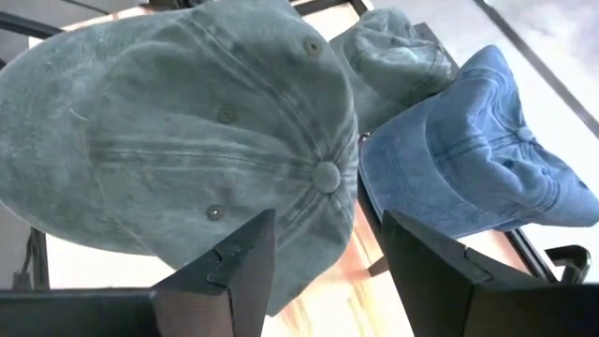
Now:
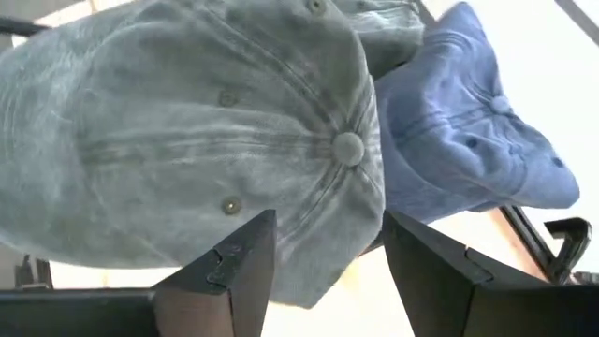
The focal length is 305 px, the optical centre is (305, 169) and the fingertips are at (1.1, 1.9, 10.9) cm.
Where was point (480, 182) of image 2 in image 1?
[517, 198]
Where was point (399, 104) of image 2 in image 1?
[439, 127]
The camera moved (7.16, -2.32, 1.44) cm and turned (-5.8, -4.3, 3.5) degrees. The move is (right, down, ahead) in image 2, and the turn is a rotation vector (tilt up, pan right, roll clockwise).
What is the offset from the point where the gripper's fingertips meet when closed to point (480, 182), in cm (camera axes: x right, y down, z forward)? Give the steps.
Match in image 1: (517, 198)
Lens distortion: small
Corrected for the turn = (517, 198) rotated by (5.8, 4.3, -3.5) degrees = (553, 153)
Parallax in x = 553 - 480 = 73 px
Pixels from centre = 553 - 305 = 248 px
Depth = (focal length × move right - pixels from centre × move ahead) / parallax = (305 × 7.16 - 248 × 1.44) / 73 = (2183.8 - 357.12) / 73 = 1826.68 / 73 = 25.0 cm
Right of the camera ≈ 14.6 cm
Down from the camera ≈ 1.0 cm
Offset = (right, down, depth) - fingertips = (14.6, 1.0, 25.0) - (1.1, 1.9, 10.9) = (13.5, -0.9, 14.1) cm
Between the fingers? no
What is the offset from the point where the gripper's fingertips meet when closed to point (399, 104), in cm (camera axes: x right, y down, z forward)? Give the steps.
Match in image 1: (439, 127)
Lens distortion: small
Corrected for the turn = (439, 127) rotated by (5.8, 4.3, -3.5) degrees = (467, 83)
Parallax in x = 467 - 399 = 68 px
Pixels from centre = 467 - 305 = 162 px
Depth = (focal length × move right - pixels from centre × move ahead) / parallax = (305 × 7.16 - 162 × 1.44) / 68 = (2183.8 - 233.28) / 68 = 1950.52 / 68 = 28.7 cm
Right of the camera = (x - centre x) × depth / focal length = (399 - 305) × 28.7 / 305 = 8.8 cm
Down from the camera = (y - centre y) × depth / focal length = (104 - 169) × 28.7 / 305 = -6.1 cm
Offset = (right, down, depth) - fingertips = (8.8, -6.1, 28.7) - (1.1, 1.9, 10.9) = (7.7, -8.0, 17.8) cm
Between the fingers? no
